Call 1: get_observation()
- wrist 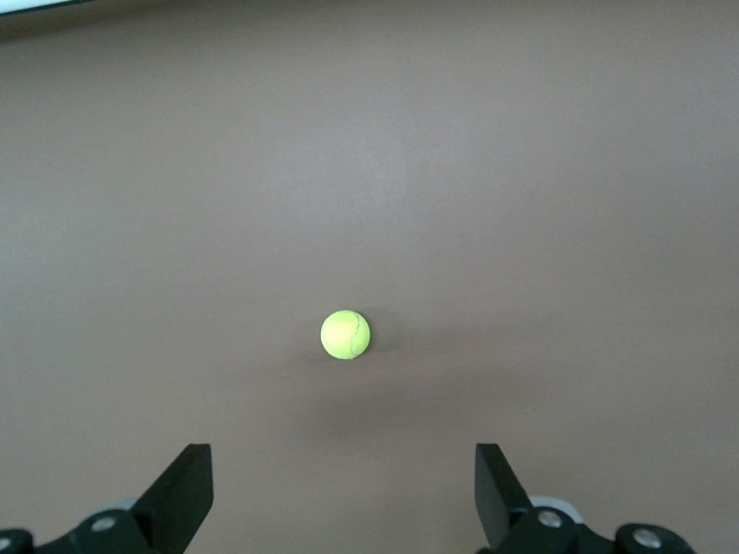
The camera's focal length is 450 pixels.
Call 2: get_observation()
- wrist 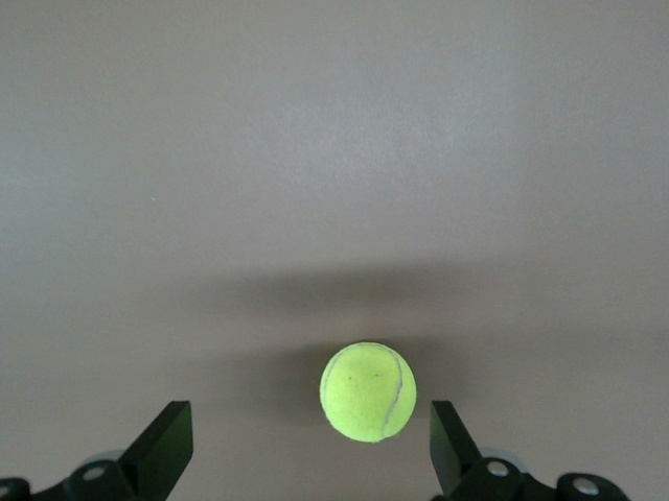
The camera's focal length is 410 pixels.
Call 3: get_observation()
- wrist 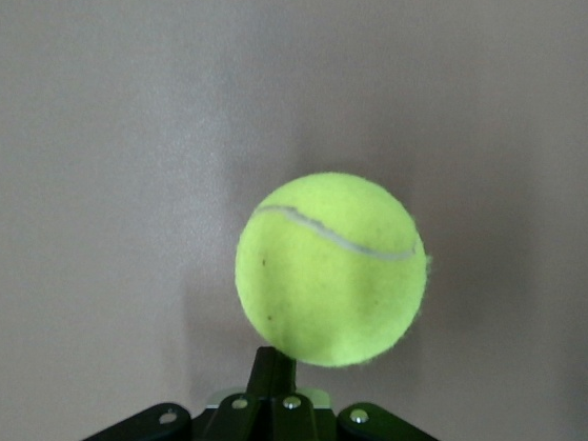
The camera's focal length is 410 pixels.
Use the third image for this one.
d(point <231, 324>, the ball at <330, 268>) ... 0.075 m
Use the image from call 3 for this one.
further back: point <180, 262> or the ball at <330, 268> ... point <180, 262>
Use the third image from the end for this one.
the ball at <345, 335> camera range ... 0.581 m
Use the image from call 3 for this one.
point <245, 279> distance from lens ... 0.130 m
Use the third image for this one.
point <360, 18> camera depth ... 0.166 m
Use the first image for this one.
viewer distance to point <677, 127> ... 0.594 m
